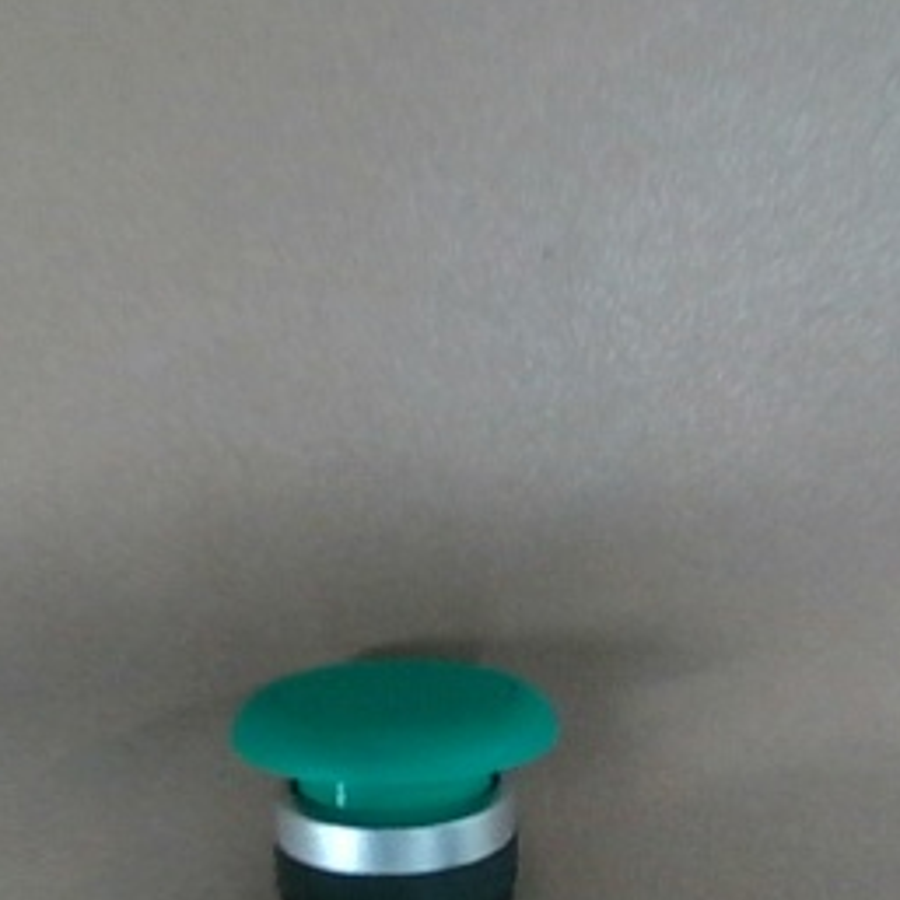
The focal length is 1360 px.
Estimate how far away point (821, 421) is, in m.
0.18
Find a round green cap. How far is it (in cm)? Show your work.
Pixel: (390, 744)
Edge pixels: (232, 742), (551, 742)
Span in pixels = 551 - 232 = 319 px
True span: about 3.8 cm
Depth = focal length * true span / span in pixels = 1360 * 3.8 / 319 = 16.2 cm
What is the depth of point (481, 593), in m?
0.18
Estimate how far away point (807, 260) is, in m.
0.17
